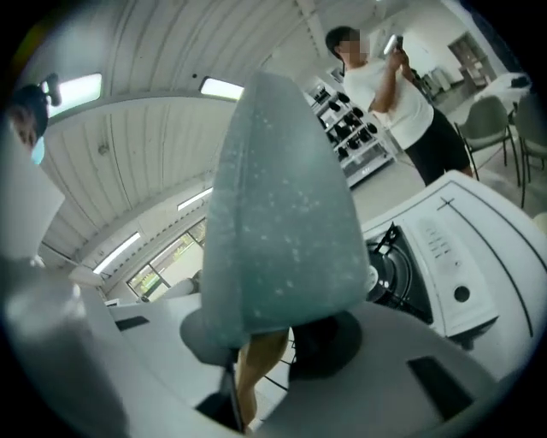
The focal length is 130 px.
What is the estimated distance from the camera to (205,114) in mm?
1623

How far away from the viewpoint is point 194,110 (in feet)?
4.62

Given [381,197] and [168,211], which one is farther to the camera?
[168,211]

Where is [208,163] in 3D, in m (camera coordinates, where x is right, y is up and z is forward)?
(-1.637, 1.351, 2.865)

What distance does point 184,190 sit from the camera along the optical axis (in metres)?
2.54

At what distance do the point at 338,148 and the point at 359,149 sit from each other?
539 millimetres

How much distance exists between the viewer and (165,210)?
2690mm

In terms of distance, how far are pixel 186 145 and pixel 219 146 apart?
902 mm

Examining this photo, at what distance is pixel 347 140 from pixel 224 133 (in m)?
2.64

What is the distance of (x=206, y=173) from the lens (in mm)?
3082

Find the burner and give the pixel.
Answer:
[397,275]

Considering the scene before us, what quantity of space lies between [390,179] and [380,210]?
2.895 ft

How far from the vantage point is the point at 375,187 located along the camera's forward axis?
2.13 meters

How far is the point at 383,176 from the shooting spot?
2.14 meters

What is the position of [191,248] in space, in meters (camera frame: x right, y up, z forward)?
(-2.838, -1.031, 3.862)

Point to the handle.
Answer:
(255, 367)

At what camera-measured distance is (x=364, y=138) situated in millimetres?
2123
